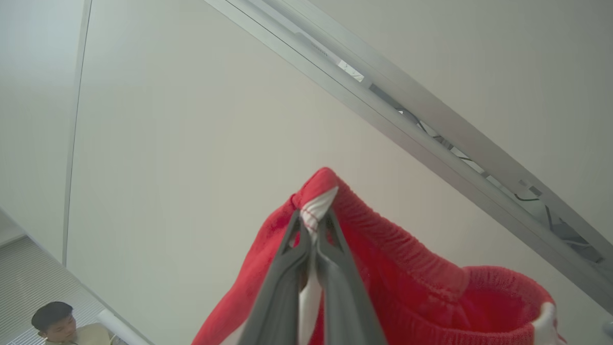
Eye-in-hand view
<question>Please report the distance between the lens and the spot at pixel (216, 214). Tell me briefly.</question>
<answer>49.3 cm, roughly.</answer>
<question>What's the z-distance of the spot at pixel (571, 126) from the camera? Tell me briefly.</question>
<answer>I'd say 28.6 cm.</answer>
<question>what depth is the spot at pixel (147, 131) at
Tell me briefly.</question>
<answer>The depth is 49.9 cm.</answer>
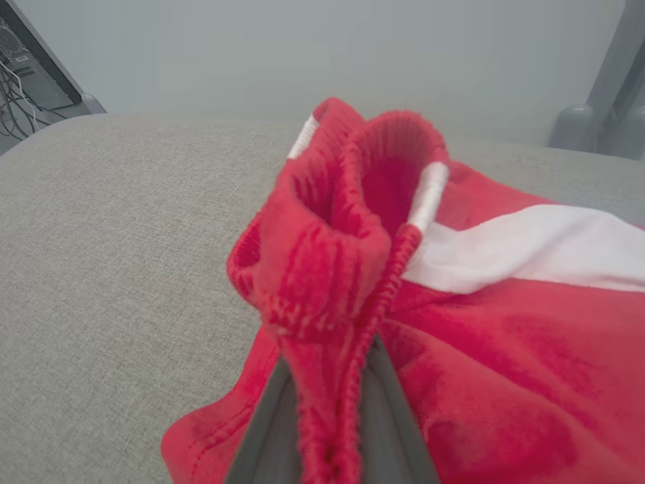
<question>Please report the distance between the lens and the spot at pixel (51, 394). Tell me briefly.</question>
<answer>16.6 cm, roughly.</answer>
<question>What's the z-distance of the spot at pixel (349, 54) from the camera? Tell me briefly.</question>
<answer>I'd say 47.0 cm.</answer>
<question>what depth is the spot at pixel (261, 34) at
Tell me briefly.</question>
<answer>The depth is 50.0 cm.</answer>
